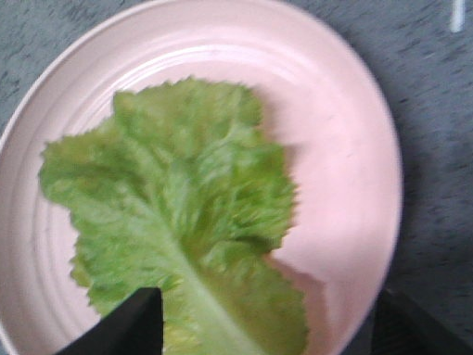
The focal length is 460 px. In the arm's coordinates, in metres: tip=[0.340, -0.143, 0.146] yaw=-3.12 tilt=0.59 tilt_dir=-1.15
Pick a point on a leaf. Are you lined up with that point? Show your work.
Leaf: pixel (175, 190)
Going straight down, the gripper lands at: (313, 309)
Offset right in the image ≈ -0.062 m
Offset up in the image ≈ 0.052 m
Image right, in the arm's axes = (cos(yaw), sin(yaw)) = (cos(-3.12), sin(-3.12)) = (-1.000, -0.022)
Image up, in the arm's axes = (-sin(yaw), cos(yaw)) = (0.022, -1.000)
Move = offset right × image right + offset up × image up = -0.062 × (-1.000, -0.022) + 0.052 × (0.022, -1.000) = (0.063, -0.051) m
Target = tip + move = (0.340, -0.143) + (0.063, -0.051) = (0.403, -0.194) m
Distance to move = √(0.063² + (-0.051)²) = 0.081 m
Lined up (within 0.02 m)? 0.081 ≥ 0.02, so no
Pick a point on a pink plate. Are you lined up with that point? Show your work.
Pink plate: pixel (328, 113)
Going straight down, the gripper lands at: (313, 309)
Offset right in the image ≈ 0.007 m
Offset up in the image ≈ 0.088 m
Image right, in the arm's axes = (cos(yaw), sin(yaw)) = (cos(-3.12), sin(-3.12)) = (-1.000, -0.022)
Image up, in the arm's axes = (-sin(yaw), cos(yaw)) = (0.022, -1.000)
Move = offset right × image right + offset up × image up = 0.007 × (-1.000, -0.022) + 0.088 × (0.022, -1.000) = (-0.005, -0.088) m
Target = tip + move = (0.340, -0.143) + (-0.005, -0.088) = (0.335, -0.231) m
Distance to move = √((-0.005)² + (-0.088)²) = 0.088 m
Lined up (within 0.02 m)? 0.088 ≥ 0.02, so no
